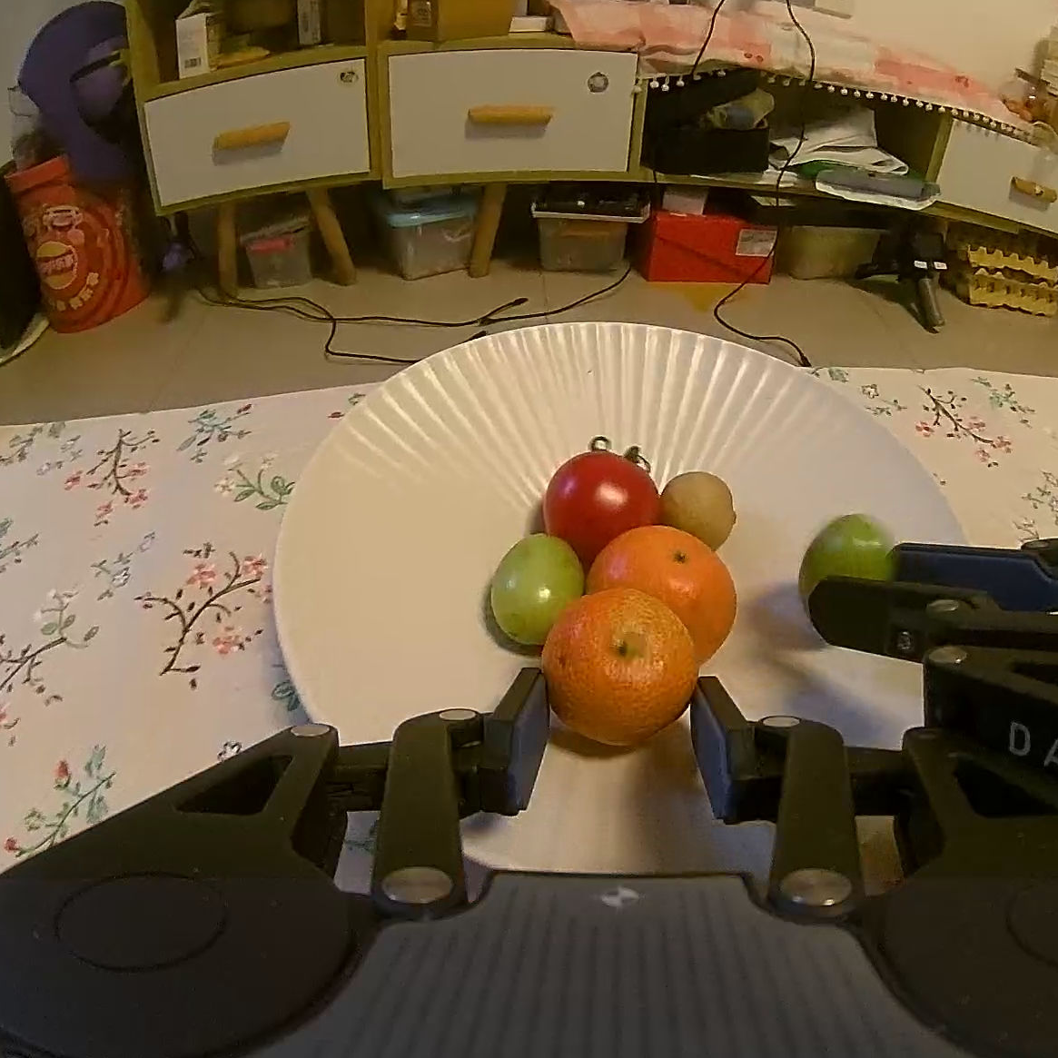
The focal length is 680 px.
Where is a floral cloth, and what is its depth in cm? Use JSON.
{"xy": [95, 651], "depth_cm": 18.0}
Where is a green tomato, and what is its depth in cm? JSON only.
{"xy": [539, 578], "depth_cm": 18.4}
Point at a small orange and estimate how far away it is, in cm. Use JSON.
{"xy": [620, 667], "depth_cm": 14.2}
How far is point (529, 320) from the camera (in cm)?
95.9
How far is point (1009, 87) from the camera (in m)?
1.01
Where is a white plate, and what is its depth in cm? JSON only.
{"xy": [413, 499], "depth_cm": 20.6}
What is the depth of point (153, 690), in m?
0.17
